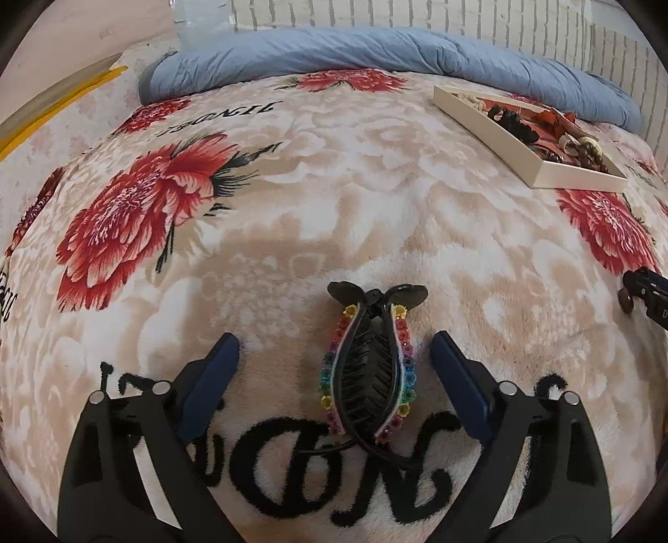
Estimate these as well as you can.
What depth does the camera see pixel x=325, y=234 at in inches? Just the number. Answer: 6.3
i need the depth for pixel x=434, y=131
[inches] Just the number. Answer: 10.2
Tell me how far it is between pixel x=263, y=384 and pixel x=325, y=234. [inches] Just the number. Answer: 3.7
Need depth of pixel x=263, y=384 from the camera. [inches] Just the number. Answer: 4.1
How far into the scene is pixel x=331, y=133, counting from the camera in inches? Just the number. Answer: 10.2
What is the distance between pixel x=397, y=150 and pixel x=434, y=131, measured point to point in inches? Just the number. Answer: 3.3
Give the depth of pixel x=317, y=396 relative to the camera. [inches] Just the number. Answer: 4.0
